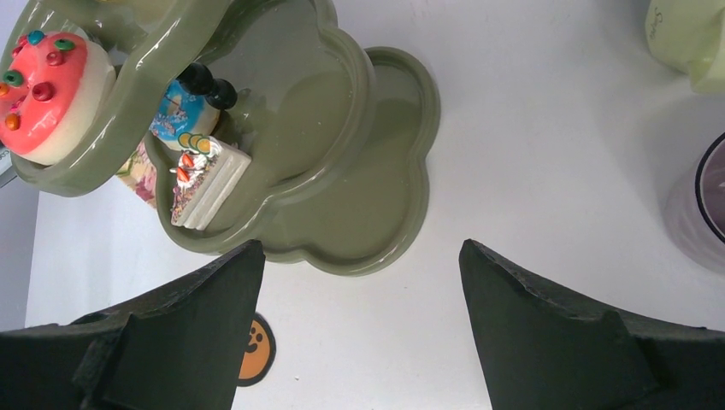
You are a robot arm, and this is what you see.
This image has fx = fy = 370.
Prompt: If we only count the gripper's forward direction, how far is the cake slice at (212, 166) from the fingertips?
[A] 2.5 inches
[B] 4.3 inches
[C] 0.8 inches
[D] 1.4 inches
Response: B

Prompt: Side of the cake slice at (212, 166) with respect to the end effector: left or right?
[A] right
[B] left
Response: B

